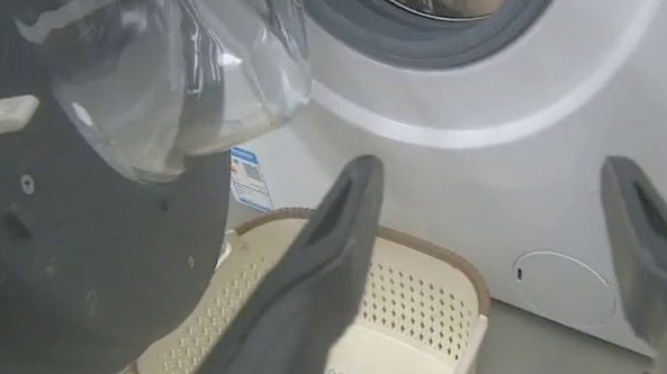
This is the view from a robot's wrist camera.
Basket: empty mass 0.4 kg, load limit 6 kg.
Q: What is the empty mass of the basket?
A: 0.4 kg
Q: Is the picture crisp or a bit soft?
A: A bit soft and blurry
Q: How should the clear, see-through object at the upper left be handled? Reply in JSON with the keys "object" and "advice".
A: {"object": "clear, see-through object", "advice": "Hold it gently but securely, and avoid knocking it against hard surfaces in case it is breakable."}
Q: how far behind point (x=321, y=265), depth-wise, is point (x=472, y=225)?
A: 49.6 centimetres
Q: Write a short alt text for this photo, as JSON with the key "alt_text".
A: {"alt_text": "A gripper's dark fingers in front of a white front-loading machine, with a perforated cream basket on the floor below."}
